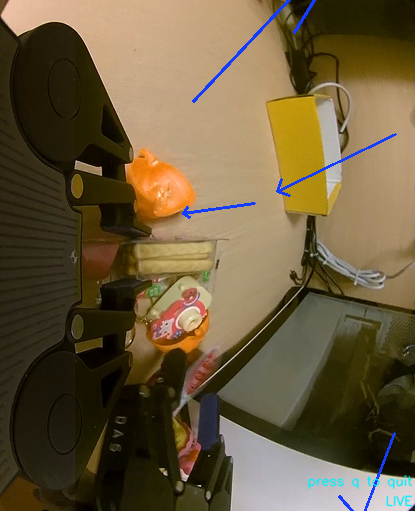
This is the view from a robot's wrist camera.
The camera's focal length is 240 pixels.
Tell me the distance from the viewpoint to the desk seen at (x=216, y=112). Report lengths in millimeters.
212 millimetres
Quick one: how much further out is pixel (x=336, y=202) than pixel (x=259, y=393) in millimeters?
205 millimetres
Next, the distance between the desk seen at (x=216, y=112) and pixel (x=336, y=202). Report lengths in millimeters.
337 millimetres
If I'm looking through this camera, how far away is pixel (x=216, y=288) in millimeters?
264 millimetres
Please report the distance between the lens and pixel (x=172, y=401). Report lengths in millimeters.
133 millimetres
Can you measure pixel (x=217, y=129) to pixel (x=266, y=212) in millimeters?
147 millimetres
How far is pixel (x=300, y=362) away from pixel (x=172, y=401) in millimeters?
197 millimetres
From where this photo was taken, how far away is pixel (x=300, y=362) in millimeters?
261 millimetres
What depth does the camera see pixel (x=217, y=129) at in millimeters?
218 millimetres
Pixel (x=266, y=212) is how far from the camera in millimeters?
325 millimetres
